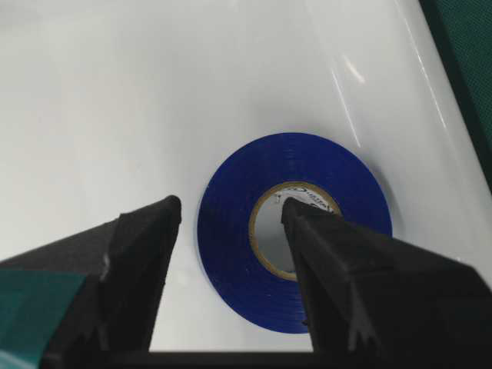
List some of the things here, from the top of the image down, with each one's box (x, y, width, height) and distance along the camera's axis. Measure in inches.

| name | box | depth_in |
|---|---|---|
| white plastic tray | [0, 0, 492, 350] | 7.9 |
| blue electrical tape roll | [198, 133, 194, 200] | 7.1 |

